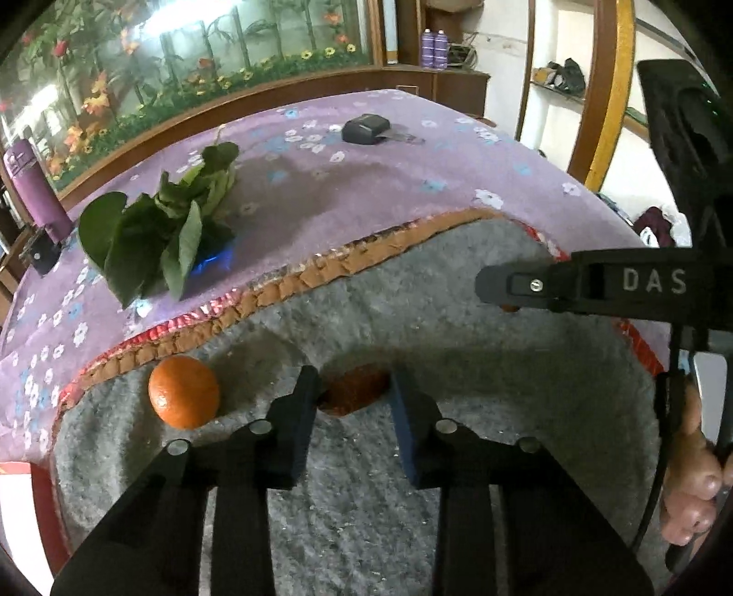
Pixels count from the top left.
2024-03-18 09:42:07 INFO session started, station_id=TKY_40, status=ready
Check which of the black car key at (x=366, y=129) and the grey mat at (x=458, y=348) is farther from the camera.
the black car key
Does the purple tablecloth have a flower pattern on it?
Yes, it does.
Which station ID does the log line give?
The log line gives the station ID as TKY_40.
Taking depth into account, what's the distance between the orange at (x=183, y=398) and the red date at (x=352, y=390), in inches?
2.9 inches
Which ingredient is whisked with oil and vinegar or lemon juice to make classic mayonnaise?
Egg yolk
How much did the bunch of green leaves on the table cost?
The photo doesn't show what the leaves cost, so I can't tell.
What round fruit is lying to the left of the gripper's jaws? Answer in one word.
Orange
Which lies at the greater depth: point (x=392, y=103) or the red date at (x=352, y=390)?
point (x=392, y=103)
